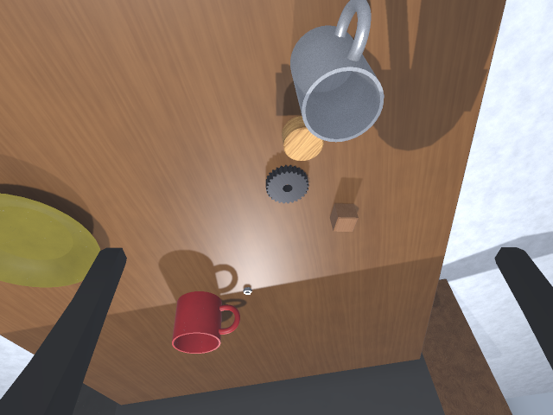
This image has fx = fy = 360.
remaining end effector advance to the block ... 0.276 m
the mug at (342, 92) fingertip range ... 0.295 m
the block lateral side vs the fingertips ... Right
lateral correction for the spot at pixel (346, 90) ... Right
forward distance from the jaw tips along the approach axis to the spot at pixel (387, 117) ... 0.301 m
the cylinder depth along approach from the gripper tips ... 0.267 m
approach-axis distance from the gripper tips to the gear ... 0.282 m
